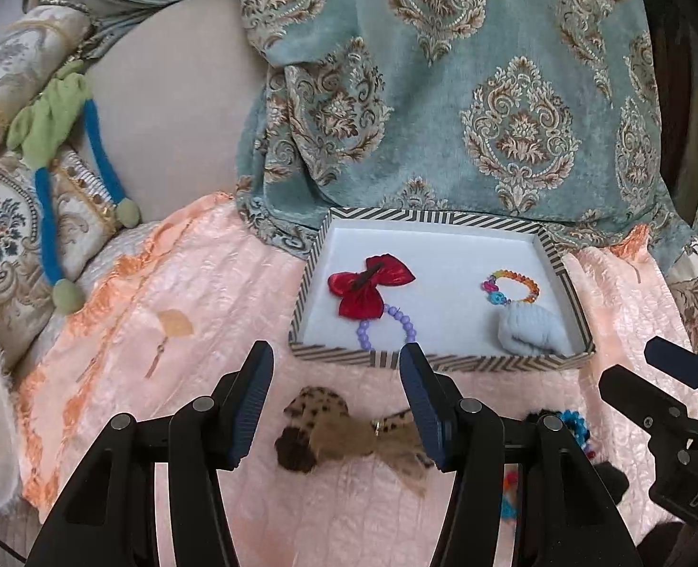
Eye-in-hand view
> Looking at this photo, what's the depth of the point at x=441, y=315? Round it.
32 cm
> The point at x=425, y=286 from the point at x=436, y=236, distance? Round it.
10 cm
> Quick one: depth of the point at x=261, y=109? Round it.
38 cm
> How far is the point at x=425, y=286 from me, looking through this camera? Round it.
35 cm
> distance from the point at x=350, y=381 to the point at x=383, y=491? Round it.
11 cm
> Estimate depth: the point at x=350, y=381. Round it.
27 cm
